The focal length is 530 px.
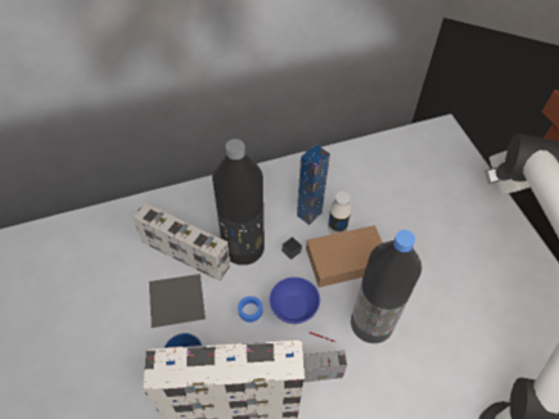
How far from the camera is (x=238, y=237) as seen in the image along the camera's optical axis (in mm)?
1020

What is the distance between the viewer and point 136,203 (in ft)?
3.923

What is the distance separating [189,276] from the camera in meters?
1.089

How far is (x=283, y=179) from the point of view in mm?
1243

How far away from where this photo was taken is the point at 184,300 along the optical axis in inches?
41.69

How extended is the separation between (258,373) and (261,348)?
1.32 inches

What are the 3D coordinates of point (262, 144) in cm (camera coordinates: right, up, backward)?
(-4.3, 17.4, -146.9)

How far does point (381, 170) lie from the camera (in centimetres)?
126.4

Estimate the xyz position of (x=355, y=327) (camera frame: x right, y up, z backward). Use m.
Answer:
(0.145, -0.225, -1.002)

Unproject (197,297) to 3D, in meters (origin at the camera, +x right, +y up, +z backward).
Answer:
(-0.160, -0.174, -1.062)

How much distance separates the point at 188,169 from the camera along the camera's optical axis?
144.4cm

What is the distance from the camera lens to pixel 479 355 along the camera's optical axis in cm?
99.5

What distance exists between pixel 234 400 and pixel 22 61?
74.8 cm

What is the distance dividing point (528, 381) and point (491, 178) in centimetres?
46.9

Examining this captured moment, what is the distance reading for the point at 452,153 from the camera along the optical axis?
1.300 m

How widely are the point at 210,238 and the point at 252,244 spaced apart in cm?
8.3
